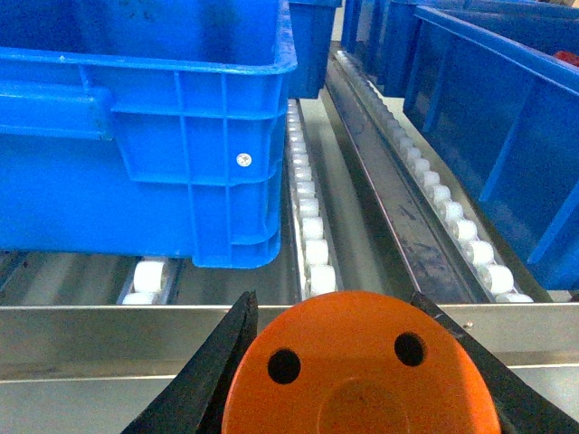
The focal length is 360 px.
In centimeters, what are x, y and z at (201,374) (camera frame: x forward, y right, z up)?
(6.6, -1.7, -2.7)

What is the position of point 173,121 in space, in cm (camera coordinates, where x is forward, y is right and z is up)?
(22.0, -7.4, 6.4)

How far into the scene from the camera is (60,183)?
0.808ft

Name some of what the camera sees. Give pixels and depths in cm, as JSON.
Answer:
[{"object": "orange cap", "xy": [357, 371], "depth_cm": 6.3}]

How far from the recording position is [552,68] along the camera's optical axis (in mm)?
306

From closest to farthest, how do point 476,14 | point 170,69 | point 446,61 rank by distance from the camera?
point 170,69 < point 446,61 < point 476,14

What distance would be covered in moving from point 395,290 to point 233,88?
0.23 meters

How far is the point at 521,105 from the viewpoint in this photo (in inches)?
13.90

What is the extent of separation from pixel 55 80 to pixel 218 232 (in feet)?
0.46

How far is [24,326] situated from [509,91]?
0.47 m

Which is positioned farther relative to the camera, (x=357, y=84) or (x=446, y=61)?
(x=357, y=84)

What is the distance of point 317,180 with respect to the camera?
1.566 feet

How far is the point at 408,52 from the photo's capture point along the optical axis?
628 millimetres

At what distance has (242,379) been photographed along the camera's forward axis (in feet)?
0.22

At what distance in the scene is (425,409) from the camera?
0.200 feet

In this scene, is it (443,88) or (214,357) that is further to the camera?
(443,88)

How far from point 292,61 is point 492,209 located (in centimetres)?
31.0

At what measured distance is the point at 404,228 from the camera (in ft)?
1.14
